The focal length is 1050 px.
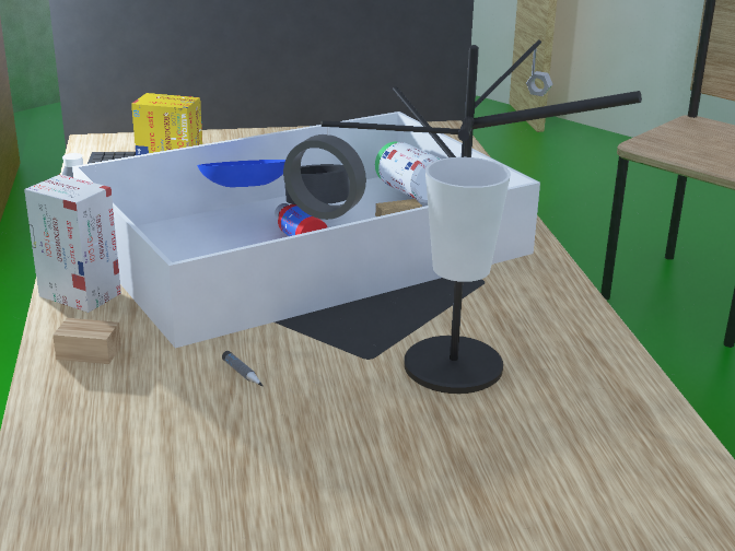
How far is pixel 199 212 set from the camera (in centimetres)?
176.4

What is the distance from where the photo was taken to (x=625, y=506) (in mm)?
1098

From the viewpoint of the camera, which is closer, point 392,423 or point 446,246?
point 446,246

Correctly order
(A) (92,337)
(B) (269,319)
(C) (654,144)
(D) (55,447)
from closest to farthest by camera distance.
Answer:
(D) (55,447) < (A) (92,337) < (B) (269,319) < (C) (654,144)

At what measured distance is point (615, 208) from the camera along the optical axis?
2879 millimetres

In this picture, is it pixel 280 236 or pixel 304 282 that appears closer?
pixel 304 282

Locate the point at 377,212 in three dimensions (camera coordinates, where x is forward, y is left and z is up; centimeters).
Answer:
(175.2, -1.7, 10.5)

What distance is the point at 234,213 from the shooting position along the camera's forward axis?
5.792 feet

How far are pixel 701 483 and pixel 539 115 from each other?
0.438 metres

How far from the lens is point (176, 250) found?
1630 mm

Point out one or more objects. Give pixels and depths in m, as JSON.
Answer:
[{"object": "block", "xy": [86, 340], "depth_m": 1.322}, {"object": "box", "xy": [73, 242], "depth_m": 1.411}, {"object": "jar", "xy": [404, 168], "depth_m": 1.749}]

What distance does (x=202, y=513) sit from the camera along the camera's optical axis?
1.077 metres

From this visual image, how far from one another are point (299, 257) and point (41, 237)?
35.7 centimetres

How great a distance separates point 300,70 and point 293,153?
3.304 ft

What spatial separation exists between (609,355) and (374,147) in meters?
0.695

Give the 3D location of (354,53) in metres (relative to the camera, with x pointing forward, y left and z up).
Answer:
(2.144, 0.026, 0.455)

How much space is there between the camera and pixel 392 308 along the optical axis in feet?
4.856

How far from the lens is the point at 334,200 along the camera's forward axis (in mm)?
1661
